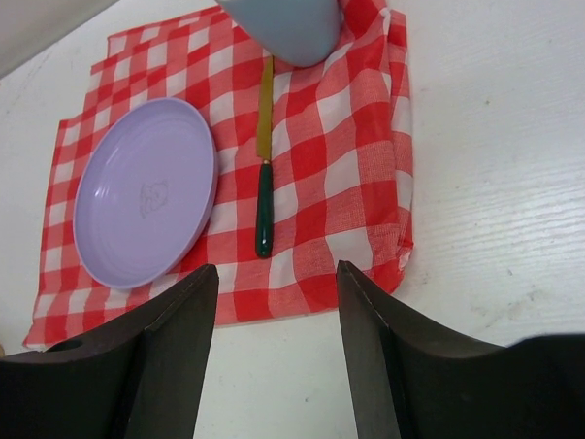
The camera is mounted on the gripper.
Operator: Give me the direct distance from the surface at (145, 189) to the surface at (183, 203). Say it as you would aloud.
Robot: sixty-three millimetres
Operator: the surface at (183, 203) or the surface at (576, 91) nearer to camera
Robot: the surface at (576, 91)
Operator: Which one's nearer, the surface at (487, 44) or the surface at (17, 165)?
Robot: the surface at (487, 44)
